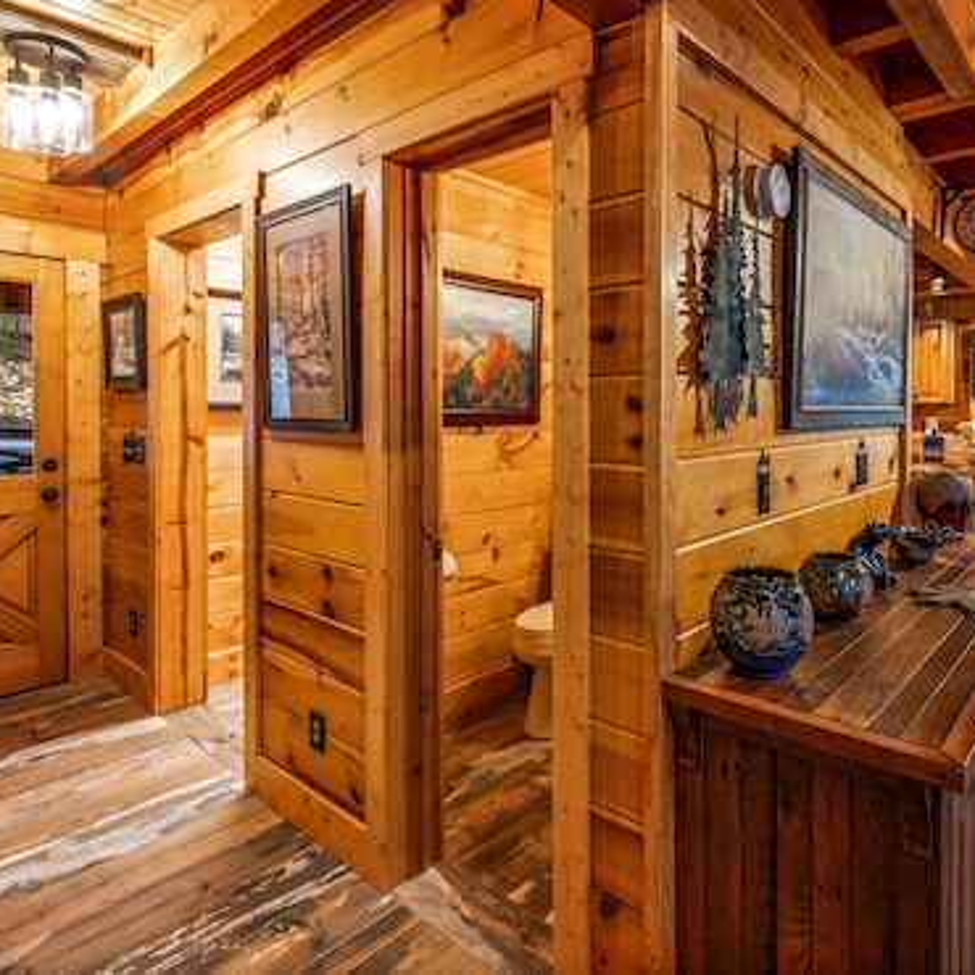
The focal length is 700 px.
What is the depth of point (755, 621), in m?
1.41
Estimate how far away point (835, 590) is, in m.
1.71
